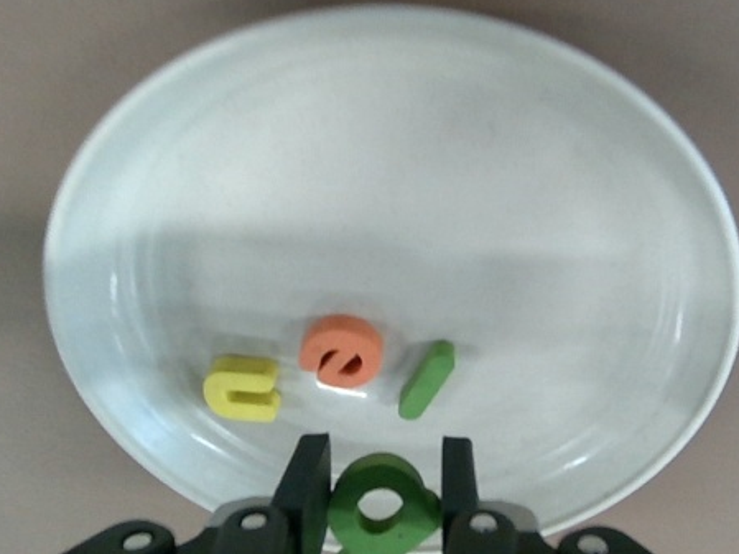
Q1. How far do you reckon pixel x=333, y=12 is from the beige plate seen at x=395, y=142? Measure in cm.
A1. My estimate is 4.6 cm.

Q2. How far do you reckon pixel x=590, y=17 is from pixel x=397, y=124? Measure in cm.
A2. My estimate is 5.7 cm.

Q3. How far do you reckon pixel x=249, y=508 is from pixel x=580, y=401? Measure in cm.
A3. My estimate is 13.2 cm.

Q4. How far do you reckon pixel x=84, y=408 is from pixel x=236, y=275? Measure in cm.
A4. My estimate is 9.6 cm.

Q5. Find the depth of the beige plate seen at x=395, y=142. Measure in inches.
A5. The beige plate seen at x=395, y=142 sits about 6.9 in away.

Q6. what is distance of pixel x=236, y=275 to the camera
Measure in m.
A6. It's about 0.204 m away.

